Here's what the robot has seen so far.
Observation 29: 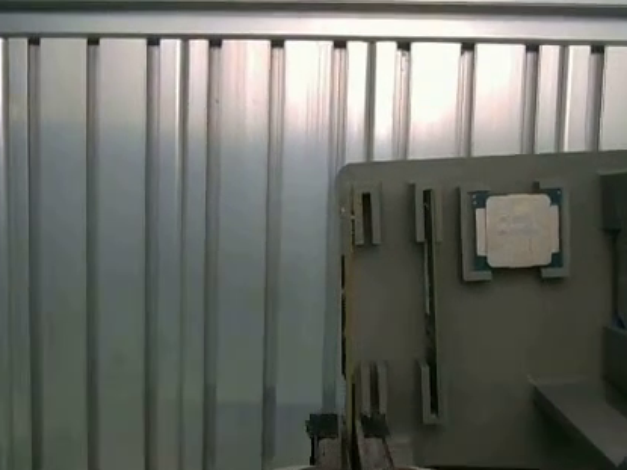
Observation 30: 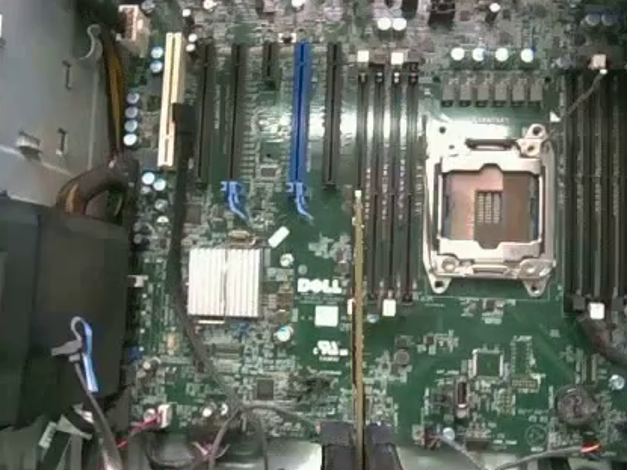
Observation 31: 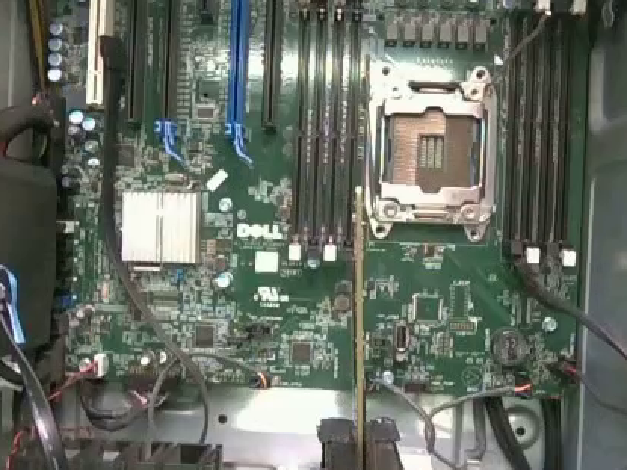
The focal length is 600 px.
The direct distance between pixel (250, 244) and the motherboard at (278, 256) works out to 0.02 m.
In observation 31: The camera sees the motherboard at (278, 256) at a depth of 0.36 m.
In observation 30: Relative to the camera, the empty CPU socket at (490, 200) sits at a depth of 0.36 m.
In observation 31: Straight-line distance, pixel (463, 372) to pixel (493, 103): 0.16 m.
